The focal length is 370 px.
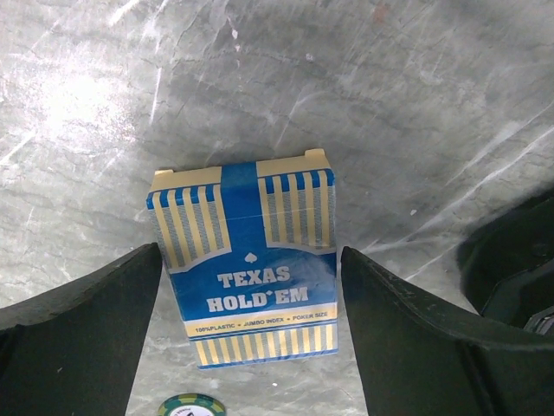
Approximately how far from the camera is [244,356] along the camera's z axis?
163 mm

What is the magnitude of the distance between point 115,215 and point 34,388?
0.300 ft

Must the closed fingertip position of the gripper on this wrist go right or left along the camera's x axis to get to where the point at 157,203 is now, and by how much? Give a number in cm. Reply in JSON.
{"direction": "left", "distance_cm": 3.0}

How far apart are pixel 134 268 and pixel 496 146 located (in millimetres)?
144

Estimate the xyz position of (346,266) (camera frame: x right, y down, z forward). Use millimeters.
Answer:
(26, 22, 139)

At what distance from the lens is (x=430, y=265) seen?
0.585ft

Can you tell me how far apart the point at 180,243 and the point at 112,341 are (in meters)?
0.042

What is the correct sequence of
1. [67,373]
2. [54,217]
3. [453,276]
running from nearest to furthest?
1. [67,373]
2. [54,217]
3. [453,276]

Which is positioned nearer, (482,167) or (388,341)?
(388,341)

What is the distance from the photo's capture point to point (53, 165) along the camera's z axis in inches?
5.42

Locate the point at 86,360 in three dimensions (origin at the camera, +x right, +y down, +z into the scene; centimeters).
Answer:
(-4.5, 3.6, 8.6)

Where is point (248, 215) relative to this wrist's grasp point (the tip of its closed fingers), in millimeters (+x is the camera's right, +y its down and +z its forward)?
(1, -16, -18)

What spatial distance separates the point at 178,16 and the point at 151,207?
0.206ft

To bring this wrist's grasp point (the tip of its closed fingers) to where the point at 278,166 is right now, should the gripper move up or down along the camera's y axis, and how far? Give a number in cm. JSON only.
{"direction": "up", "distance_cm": 3.3}

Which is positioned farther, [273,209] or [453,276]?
[453,276]

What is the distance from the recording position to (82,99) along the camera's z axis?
127 millimetres

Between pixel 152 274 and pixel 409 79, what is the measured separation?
117mm

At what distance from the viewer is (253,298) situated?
0.485 feet

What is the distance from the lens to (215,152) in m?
0.141

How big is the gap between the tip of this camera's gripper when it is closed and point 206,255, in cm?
1.9

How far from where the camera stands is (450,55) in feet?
0.433

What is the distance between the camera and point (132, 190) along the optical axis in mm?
146

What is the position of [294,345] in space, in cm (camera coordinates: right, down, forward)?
(0.8, 5.9, 16.1)

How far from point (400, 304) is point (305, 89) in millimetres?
81

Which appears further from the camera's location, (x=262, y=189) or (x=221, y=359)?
(x=221, y=359)

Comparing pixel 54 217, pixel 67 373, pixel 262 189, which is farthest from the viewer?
pixel 54 217

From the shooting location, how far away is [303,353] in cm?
16.5
